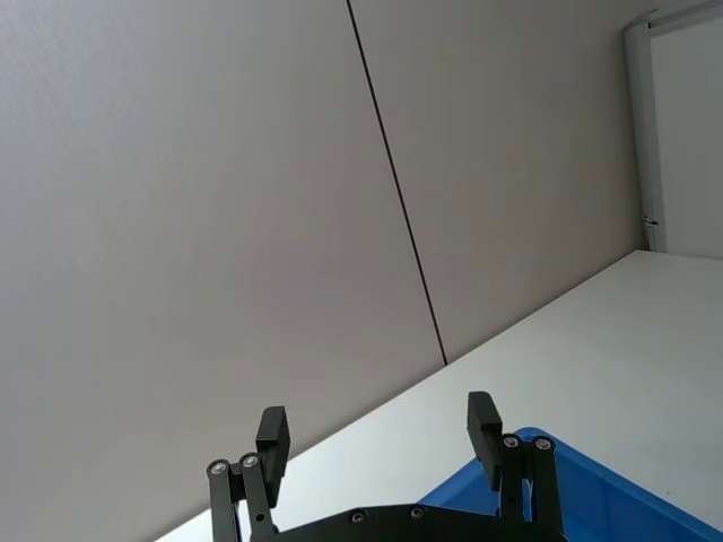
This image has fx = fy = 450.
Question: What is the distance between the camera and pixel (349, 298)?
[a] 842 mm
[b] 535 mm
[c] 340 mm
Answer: [b]

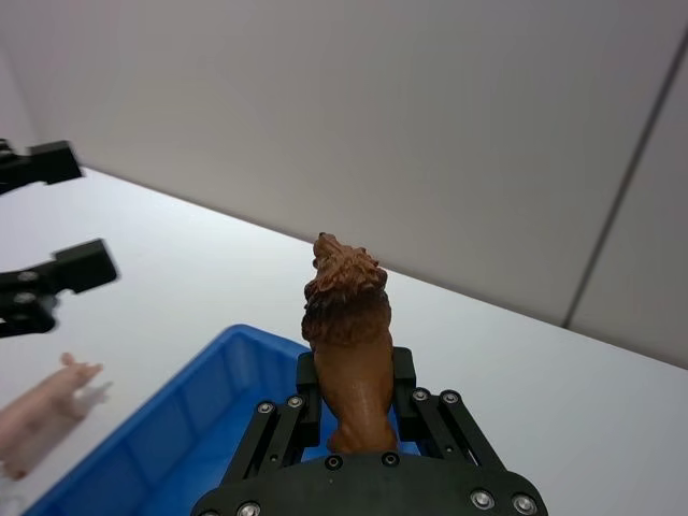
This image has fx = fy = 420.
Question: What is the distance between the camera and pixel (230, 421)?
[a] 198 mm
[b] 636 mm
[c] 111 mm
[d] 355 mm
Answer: [d]

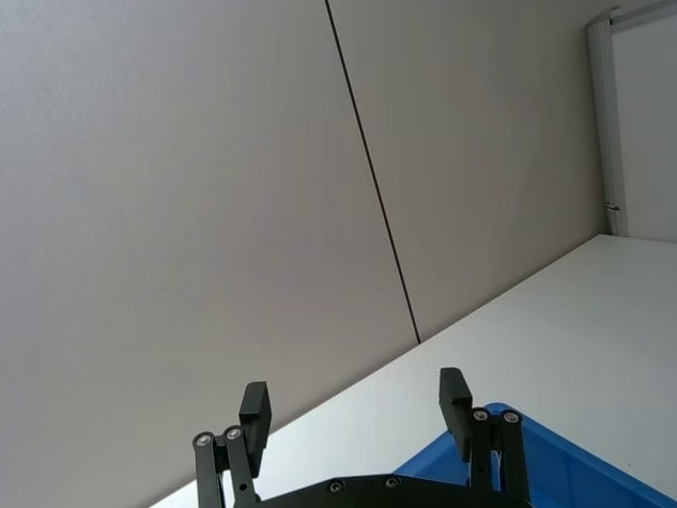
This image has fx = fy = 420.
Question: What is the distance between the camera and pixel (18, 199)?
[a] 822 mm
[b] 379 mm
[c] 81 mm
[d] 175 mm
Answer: [b]

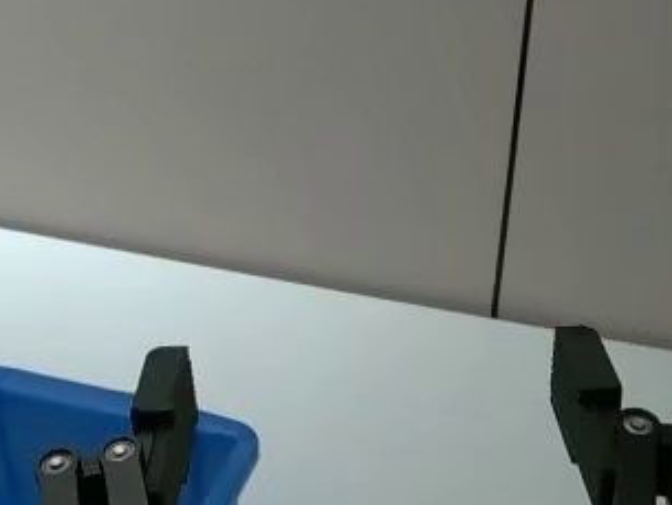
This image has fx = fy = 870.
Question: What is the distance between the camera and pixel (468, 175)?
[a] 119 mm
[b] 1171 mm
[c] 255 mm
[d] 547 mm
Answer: [d]

